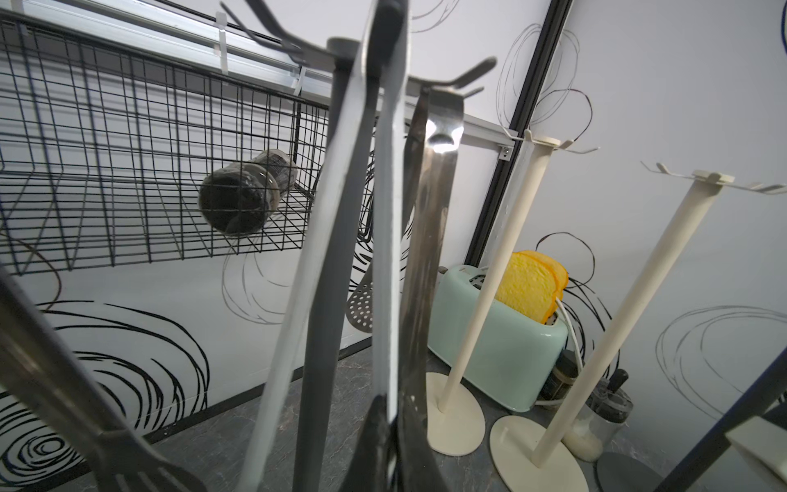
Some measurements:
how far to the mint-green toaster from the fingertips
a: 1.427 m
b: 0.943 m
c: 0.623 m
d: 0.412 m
d
